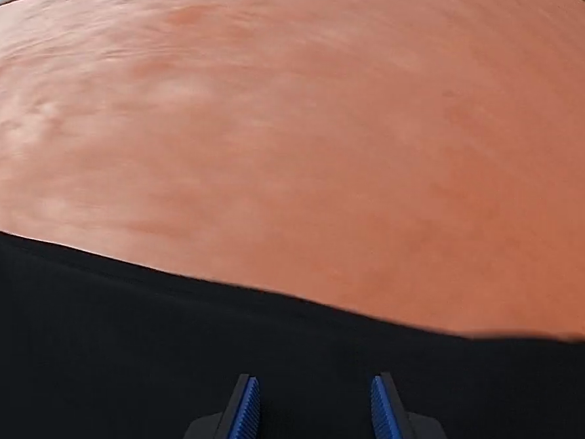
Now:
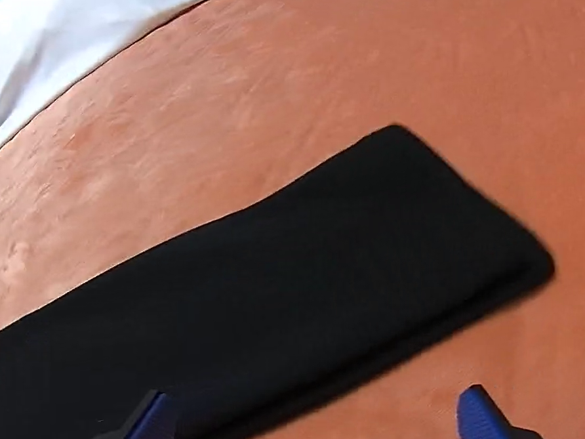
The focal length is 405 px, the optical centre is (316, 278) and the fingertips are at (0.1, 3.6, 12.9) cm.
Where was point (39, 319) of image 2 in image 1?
[24, 263]
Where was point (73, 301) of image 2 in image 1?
[88, 280]
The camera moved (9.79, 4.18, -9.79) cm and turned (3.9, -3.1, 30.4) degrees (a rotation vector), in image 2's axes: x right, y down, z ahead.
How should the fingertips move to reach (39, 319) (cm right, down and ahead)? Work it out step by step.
Same point in image 1: (24, 263)
Lens distortion: too large to triangulate
Depth by eye ~ 27.1 cm
Right of the camera ~ -22.5 cm
Down from the camera ~ 3.3 cm
From the fingertips = (right, down, depth) - fingertips = (-22.5, 3.3, 27.1) - (0.1, 3.6, 12.9) = (-22.6, -0.3, 14.2) cm
If I closed now, would that point be between the fingertips? no
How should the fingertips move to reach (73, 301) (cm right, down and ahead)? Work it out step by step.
Same point in image 1: (88, 280)
Lens distortion: large, but it has little effect on this depth
Corrected for the turn = (88, 280) rotated by (-3.9, 3.1, -30.4) degrees = (151, 414)
Shift in y = 414 - 301 = 113 px
Pixels from centre = 414 - 278 = 136 px
Depth = (focal length * move down - pixels from centre * move ahead) / shift = (405 * 4.18 - 136 * (-9.79)) / 113 = (1692.9 - (-1331.44)) / 113 = 3024.34 / 113 = 26.8 cm
Right of the camera ~ -18.6 cm
Down from the camera ~ 1.7 cm
From the fingertips = (right, down, depth) - fingertips = (-18.6, 1.7, 26.8) - (0.1, 3.6, 12.9) = (-18.7, -1.9, 13.9) cm
If I closed now, would that point be between the fingertips? no
